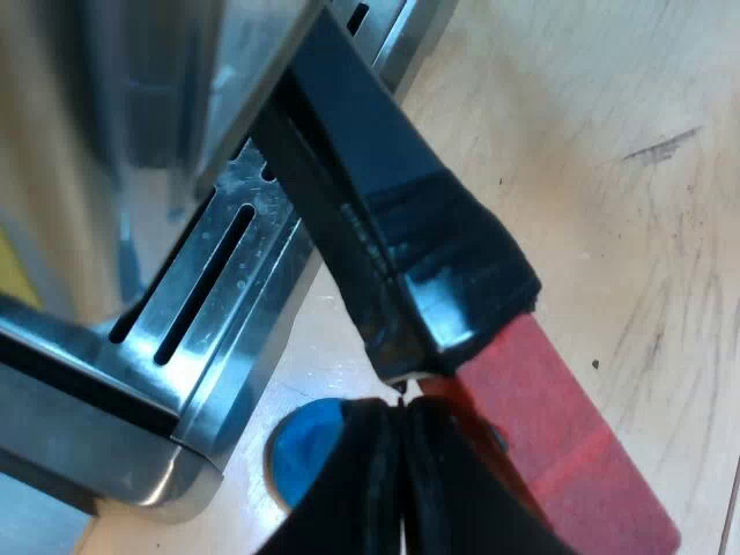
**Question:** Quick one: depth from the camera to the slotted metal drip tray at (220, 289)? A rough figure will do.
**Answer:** 242 mm

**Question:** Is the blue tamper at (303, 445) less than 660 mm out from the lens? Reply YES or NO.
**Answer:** YES

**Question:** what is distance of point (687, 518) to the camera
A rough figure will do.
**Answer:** 339 mm

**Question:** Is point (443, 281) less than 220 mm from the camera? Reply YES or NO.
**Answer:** YES

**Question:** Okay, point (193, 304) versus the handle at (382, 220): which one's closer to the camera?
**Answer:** the handle at (382, 220)

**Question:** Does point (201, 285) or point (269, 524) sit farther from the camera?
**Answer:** point (269, 524)

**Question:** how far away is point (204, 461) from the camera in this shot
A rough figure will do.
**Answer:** 228 mm

